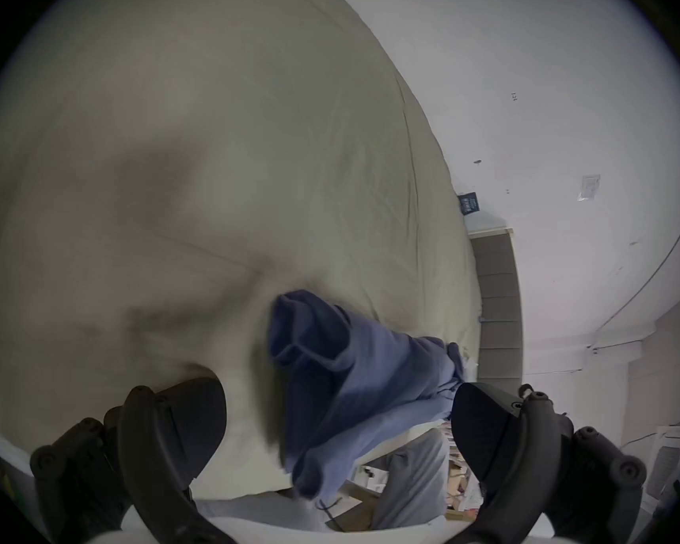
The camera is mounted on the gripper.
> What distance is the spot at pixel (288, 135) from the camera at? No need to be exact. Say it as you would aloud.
one hundred thirty-six millimetres
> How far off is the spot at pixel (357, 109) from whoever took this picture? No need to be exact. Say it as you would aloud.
two hundred twenty-six millimetres
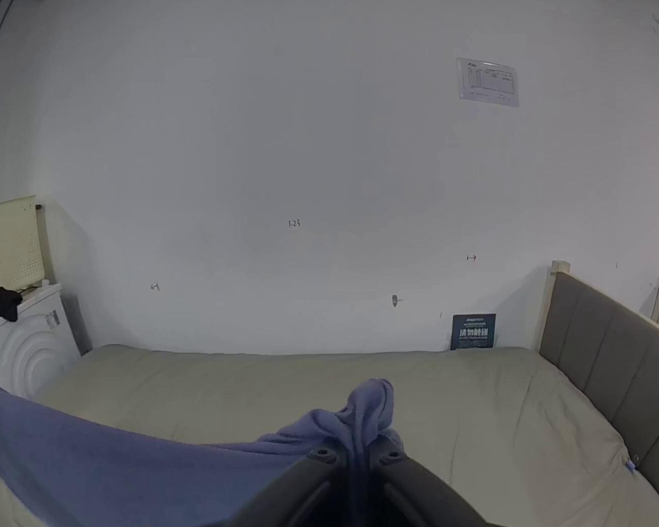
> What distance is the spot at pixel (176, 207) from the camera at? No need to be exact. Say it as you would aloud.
one thousand thirteen millimetres
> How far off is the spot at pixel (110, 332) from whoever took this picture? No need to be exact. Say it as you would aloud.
one thousand one hundred eighty-six millimetres
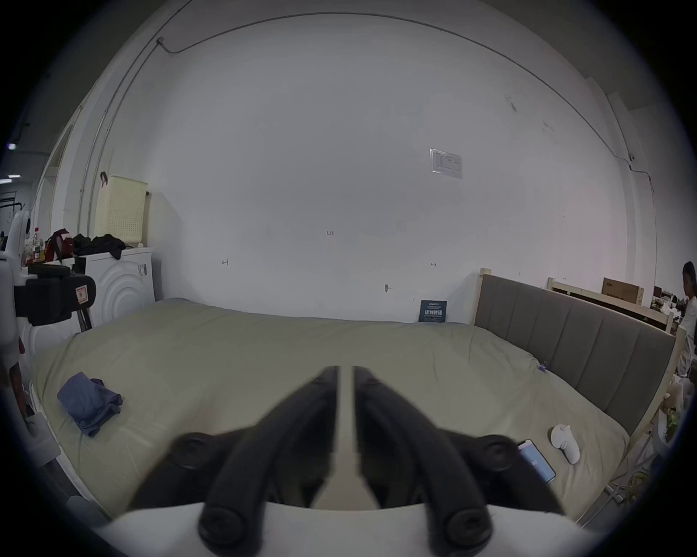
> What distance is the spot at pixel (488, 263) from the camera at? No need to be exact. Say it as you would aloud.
one thousand one hundred forty-seven millimetres
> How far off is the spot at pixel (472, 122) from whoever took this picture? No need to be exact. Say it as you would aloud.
nine hundred ninety-six millimetres
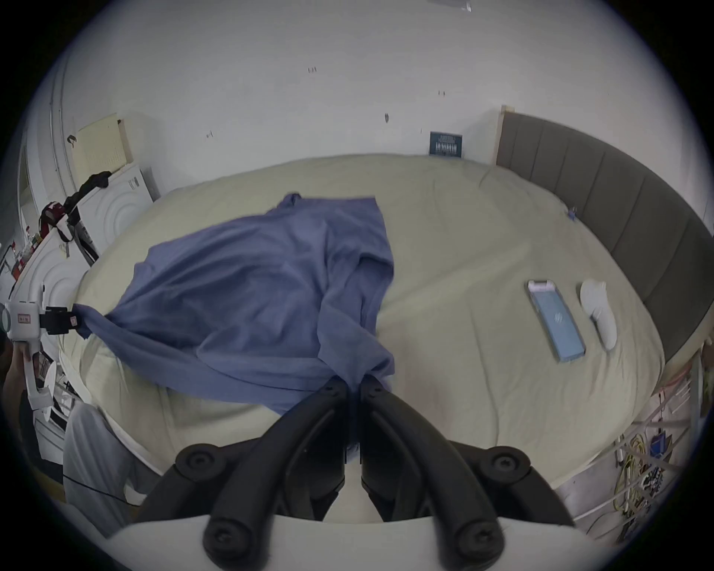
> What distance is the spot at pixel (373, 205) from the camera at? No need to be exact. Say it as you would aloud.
four hundred twelve millimetres
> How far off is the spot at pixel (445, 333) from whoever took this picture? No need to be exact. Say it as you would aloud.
two hundred thirty-three millimetres
